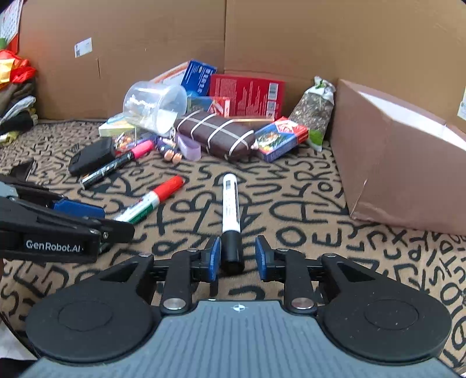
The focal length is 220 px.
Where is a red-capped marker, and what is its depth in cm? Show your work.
Location: (151, 201)
Endpoints: (145, 194), (156, 208)
Span in pixels = sqrt((156 - 145)^2 + (208 - 194)^2) = 18 px
Physical span ≈ 1.8 cm
Distance = focal length * physical span / span in pixels = 220 * 1.8 / 18 = 22.0 cm
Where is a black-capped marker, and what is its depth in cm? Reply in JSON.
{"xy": [231, 214], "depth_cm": 19.4}
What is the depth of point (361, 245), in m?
0.189
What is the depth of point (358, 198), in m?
0.205
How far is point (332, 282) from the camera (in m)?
0.070
